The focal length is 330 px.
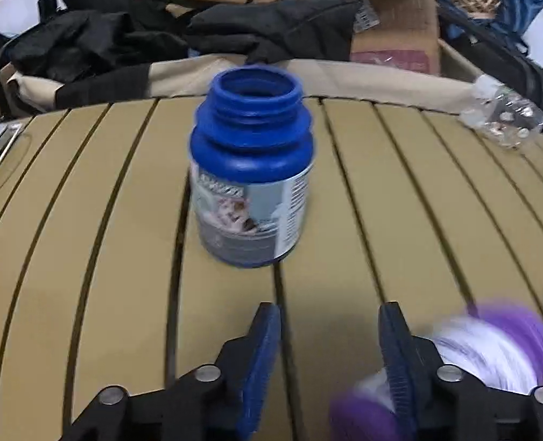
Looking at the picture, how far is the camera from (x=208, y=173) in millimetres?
144

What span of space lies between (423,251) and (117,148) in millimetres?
259

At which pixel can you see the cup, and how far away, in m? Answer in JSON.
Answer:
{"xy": [491, 354], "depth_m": 0.091}

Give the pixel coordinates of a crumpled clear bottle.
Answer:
(504, 118)

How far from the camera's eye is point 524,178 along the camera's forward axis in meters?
0.266

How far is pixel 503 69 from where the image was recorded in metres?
0.373

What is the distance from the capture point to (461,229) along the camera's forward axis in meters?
0.215

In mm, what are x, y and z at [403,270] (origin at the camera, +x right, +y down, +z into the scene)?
(80, 31, 191)

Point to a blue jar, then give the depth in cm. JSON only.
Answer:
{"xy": [253, 168], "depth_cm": 13.8}

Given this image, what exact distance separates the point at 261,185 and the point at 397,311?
3.03 inches

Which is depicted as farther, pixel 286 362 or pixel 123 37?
pixel 123 37

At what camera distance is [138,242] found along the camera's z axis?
198 mm

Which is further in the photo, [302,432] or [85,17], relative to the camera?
[85,17]

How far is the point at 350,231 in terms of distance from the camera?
21.1 cm

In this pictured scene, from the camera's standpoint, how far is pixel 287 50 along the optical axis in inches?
13.02

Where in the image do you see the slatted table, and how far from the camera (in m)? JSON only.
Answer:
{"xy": [437, 218], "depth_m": 0.222}

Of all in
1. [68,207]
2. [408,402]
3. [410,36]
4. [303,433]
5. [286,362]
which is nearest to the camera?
[408,402]

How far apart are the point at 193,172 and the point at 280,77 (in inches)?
2.35

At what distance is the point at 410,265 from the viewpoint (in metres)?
0.193

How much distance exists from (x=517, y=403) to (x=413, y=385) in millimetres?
29

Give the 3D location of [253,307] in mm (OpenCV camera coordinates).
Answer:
(-11, 46, 173)
